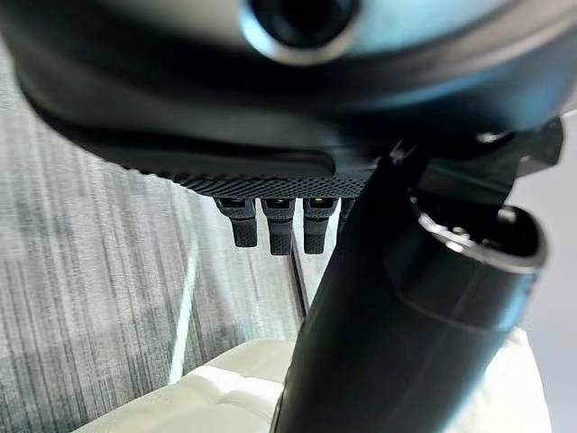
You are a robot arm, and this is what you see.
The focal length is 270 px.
[request] Need depth of the surface at x=445, y=382 from the camera. Answer in cm.
[reply] The distance between the camera and the surface at x=445, y=382 comes out to 6.0 centimeters.
[request] What distance is the surface at x=385, y=397 from the camera at? Answer in cm.
[reply] From the lens, the surface at x=385, y=397 is about 6.5 centimeters away.
[request] What's the depth to the surface at x=275, y=127? Answer in cm.
[reply] The surface at x=275, y=127 lies at roughly 5.3 centimeters from the camera.
[request] I'd like to know the distance between the surface at x=445, y=382 and the surface at x=369, y=304. Answer in cm.
[reply] The distance from the surface at x=445, y=382 to the surface at x=369, y=304 is 2.4 centimeters.
[request] Let me know the depth of the surface at x=391, y=312. Answer in cm.
[reply] The camera is separated from the surface at x=391, y=312 by 5.9 centimeters.
[request] What's the length of the vector from the surface at x=275, y=127 to the surface at x=549, y=110? Answer in cm.
[reply] The real-world distance between the surface at x=275, y=127 and the surface at x=549, y=110 is approximately 5.0 centimeters.
[request] Report the depth value at the surface at x=549, y=110. Answer in cm.
[reply] In camera coordinates, the surface at x=549, y=110 has a depth of 4.9 centimeters.
